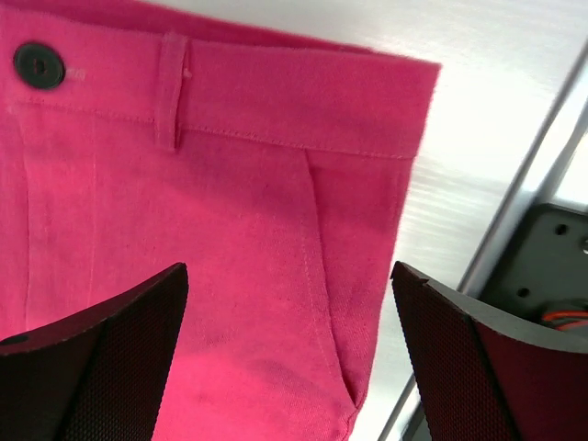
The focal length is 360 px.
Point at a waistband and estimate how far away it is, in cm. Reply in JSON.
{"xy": [315, 96], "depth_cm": 17.0}
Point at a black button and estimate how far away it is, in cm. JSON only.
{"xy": [39, 66], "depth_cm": 16.8}
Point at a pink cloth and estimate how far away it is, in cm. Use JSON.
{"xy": [242, 153], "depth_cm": 18.1}
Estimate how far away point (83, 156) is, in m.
0.188
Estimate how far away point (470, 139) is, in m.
0.179
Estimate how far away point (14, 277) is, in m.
0.212
